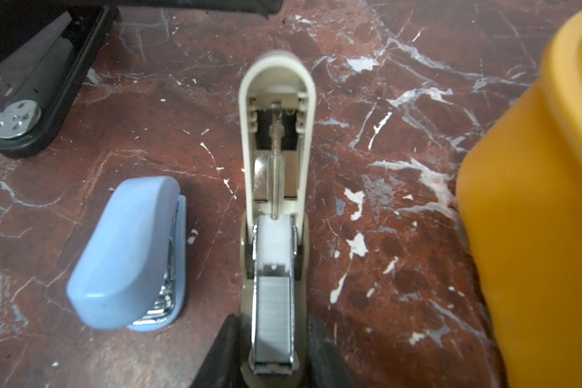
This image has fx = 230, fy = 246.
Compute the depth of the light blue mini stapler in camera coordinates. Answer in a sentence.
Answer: It's 7.4 cm away.
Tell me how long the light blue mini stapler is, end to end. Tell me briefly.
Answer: Estimated 5.4 cm.
